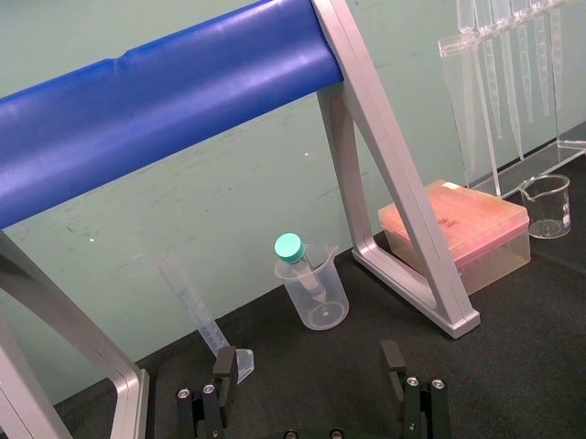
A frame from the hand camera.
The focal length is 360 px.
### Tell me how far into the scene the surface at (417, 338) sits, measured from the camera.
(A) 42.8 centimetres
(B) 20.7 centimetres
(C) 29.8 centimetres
(C)

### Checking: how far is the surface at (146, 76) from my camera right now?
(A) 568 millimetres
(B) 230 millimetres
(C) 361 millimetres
(B)

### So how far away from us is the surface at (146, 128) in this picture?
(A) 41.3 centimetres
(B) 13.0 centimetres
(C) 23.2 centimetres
(C)

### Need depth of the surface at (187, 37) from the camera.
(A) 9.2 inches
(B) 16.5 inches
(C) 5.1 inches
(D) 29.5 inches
(A)

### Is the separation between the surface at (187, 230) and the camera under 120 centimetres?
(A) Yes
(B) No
(A)

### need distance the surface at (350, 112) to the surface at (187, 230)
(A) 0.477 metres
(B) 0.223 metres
(A)

